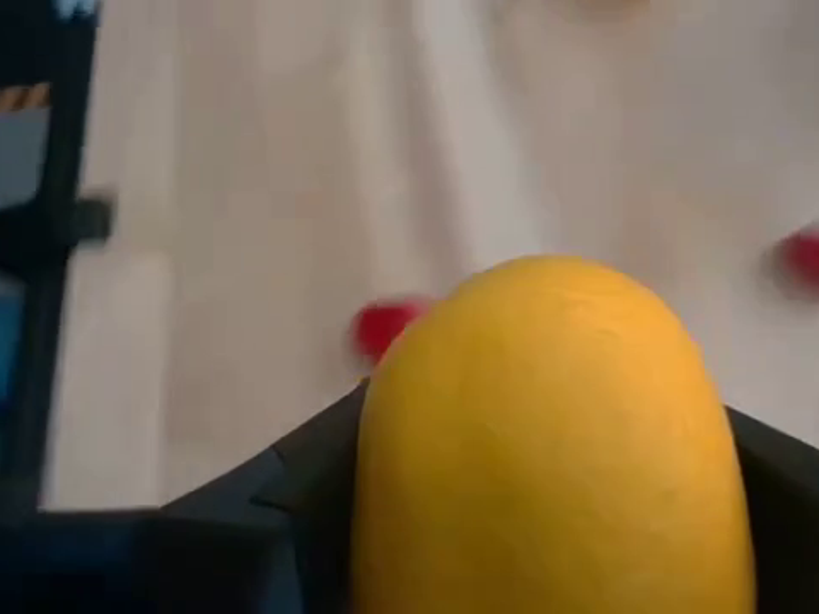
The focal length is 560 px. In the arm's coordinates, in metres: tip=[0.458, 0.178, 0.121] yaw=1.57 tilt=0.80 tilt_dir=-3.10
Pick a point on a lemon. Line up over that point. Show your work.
Lemon: pixel (550, 434)
Spot straight below the gripper: (544, 403)
Error right in the picture ≈ -0.001 m
Error up in the picture ≈ -0.016 m
Picture right, in the arm's axes = (cos(yaw), sin(yaw)) = (cos(1.57), sin(1.57)) = (0.001, 1.000)
Picture up, in the arm's axes = (-sin(yaw), cos(yaw)) = (-1.000, 0.001)
Move = error right × picture right + error up × picture up = -0.001 × (0.001, 1.000) + (-0.016) × (-1.000, 0.001) = (0.016, -0.001) m
Goal = tip + move = (0.458, 0.178) + (0.016, -0.001) = (0.474, 0.177) m
Distance to move = √(0.016² + (-0.001)²) = 0.016 m
Lined up already (within 0.02 m)? 0.016 < 0.02, so yes
